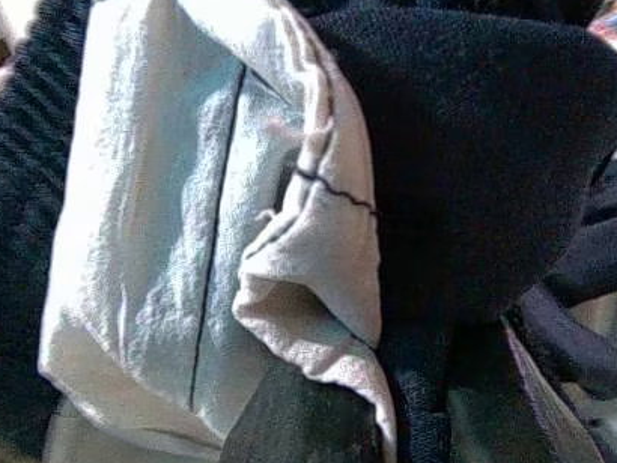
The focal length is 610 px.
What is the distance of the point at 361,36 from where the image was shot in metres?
0.069

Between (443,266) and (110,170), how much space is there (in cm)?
4.4

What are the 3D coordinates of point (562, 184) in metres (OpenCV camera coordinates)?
(0.031, -0.006, 0.073)

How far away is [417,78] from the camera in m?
0.068

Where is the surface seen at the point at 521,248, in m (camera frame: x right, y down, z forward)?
(0.027, 0.002, 0.075)

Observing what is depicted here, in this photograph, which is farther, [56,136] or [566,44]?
[56,136]

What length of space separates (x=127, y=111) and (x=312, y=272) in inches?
1.27

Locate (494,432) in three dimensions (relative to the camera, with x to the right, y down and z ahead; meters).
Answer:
(0.020, 0.021, 0.062)

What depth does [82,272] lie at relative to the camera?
8.2 centimetres

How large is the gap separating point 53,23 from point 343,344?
6.7 centimetres

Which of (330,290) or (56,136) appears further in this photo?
(56,136)

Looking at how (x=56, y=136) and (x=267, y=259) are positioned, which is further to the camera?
(x=56, y=136)

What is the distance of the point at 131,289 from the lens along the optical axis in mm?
80

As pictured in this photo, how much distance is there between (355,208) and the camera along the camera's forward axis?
0.065 metres

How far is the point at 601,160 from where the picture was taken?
0.077 metres

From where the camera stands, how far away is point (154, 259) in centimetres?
7.9

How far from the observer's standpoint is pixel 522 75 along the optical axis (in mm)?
68

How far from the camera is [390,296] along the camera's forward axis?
0.074 meters

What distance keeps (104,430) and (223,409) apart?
0.113 ft

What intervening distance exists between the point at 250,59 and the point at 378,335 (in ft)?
0.115

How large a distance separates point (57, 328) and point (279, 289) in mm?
37
